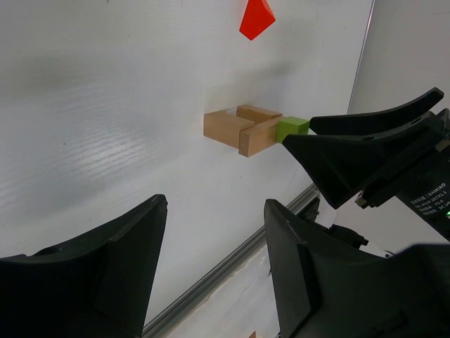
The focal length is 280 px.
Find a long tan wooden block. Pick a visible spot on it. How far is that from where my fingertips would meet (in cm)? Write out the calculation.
Where the fingertips would meet: pixel (213, 202), depth ~ 14.9 cm
Long tan wooden block: pixel (222, 127), depth ~ 28.4 cm
Ahead = object depth - fingertip depth = 28.4 - 14.9 = 13.5 cm
Right of the fingertips ~ 0.3 cm
Down from the fingertips ~ -6.2 cm
Distance = sqrt(ahead**2 + right**2 + down**2) = sqrt(13.5**2 + 0.3**2 + (-6.2)**2) = 14.9 cm
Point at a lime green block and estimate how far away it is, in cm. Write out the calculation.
Location: (291, 124)
Opposite edges: (277, 129), (308, 129)
Size in the image = 308 - 277 = 31 px
Physical size ~ 3.2 cm
Distance from the camera = focal length * physical size / size in the image = 280 * 3.2 / 31 = 28.9 cm
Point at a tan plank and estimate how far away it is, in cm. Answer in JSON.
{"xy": [258, 137], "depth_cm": 27.4}
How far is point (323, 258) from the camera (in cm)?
6.7
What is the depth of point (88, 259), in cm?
6.9
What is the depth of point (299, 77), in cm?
42.2
